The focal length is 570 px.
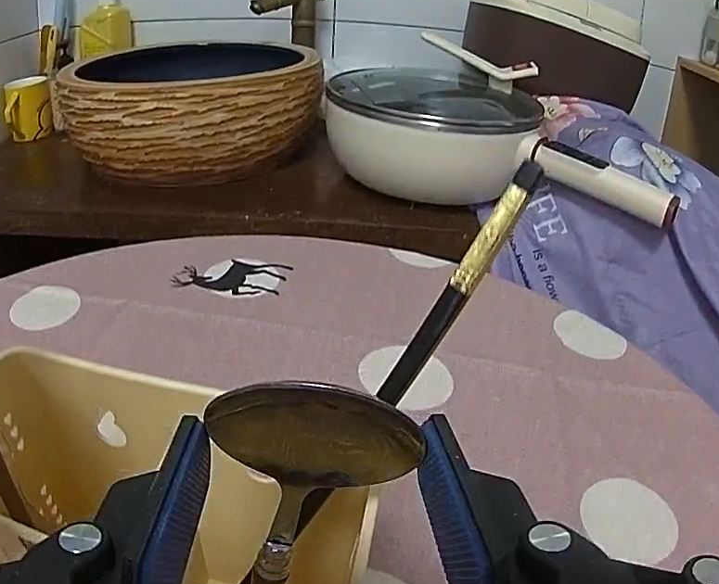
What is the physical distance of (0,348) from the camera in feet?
1.32

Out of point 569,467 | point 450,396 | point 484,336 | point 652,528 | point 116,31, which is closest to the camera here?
point 652,528

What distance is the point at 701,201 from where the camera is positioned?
60.1cm

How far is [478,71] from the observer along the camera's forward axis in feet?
2.40

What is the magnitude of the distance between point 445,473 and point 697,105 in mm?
1191

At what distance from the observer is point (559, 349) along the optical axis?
0.46 meters

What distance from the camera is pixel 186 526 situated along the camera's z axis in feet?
0.31

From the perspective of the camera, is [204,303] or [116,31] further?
[116,31]

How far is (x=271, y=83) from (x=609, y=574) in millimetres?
657

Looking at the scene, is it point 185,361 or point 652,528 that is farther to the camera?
point 185,361

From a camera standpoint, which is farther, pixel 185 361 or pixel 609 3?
pixel 609 3

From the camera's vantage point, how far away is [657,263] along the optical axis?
0.59m

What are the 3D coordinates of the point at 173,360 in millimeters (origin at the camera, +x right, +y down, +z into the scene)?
(-142, 53, 418)

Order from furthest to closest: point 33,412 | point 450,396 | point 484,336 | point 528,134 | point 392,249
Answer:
point 528,134, point 392,249, point 484,336, point 450,396, point 33,412

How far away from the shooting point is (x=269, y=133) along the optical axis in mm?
687

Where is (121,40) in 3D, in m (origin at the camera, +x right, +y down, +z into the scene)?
(-0.425, -0.460, 0.901)

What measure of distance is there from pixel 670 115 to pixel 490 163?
25.89 inches

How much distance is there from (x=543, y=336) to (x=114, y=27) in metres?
0.88

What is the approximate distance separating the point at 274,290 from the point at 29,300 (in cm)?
23.1

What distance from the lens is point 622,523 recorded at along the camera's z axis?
0.31 meters

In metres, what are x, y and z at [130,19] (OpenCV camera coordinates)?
(-0.412, -0.503, 0.900)

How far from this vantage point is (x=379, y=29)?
0.95 m

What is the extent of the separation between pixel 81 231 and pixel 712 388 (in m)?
0.76
